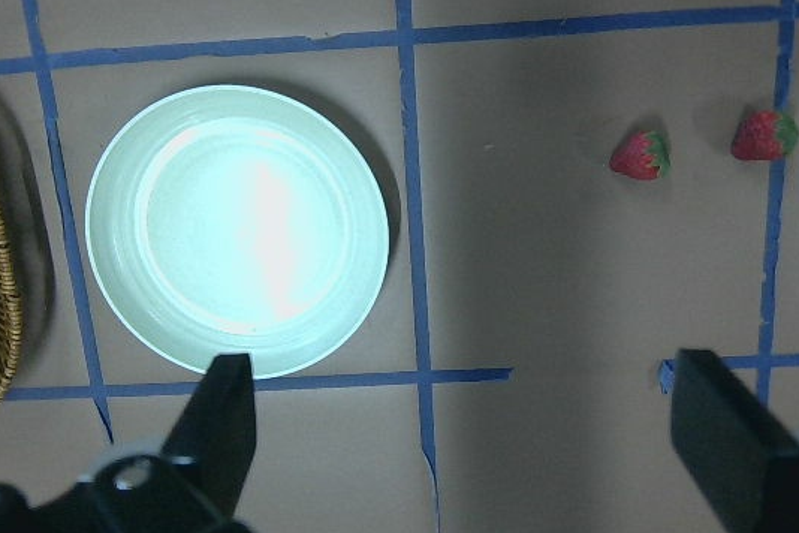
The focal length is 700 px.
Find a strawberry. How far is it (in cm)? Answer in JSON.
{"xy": [641, 157], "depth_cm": 42.8}
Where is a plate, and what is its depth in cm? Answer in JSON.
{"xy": [238, 231], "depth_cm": 46.9}
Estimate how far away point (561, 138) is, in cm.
45.4
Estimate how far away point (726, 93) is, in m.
0.45
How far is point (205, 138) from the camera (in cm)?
45.1
